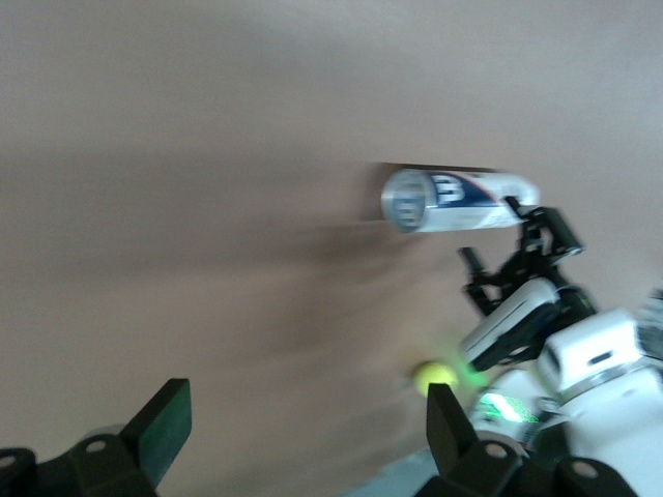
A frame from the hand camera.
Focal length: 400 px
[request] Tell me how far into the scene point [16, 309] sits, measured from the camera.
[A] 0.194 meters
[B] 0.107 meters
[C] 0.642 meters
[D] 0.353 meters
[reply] [D]
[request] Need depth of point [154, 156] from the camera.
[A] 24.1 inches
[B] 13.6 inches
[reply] [B]
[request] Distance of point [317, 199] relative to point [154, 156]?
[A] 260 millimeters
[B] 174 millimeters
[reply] [B]
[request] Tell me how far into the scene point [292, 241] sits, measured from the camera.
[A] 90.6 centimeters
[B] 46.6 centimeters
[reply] [B]
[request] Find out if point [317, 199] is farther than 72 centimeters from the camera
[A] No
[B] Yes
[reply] [A]
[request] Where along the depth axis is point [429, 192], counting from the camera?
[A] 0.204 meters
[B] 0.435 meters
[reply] [B]
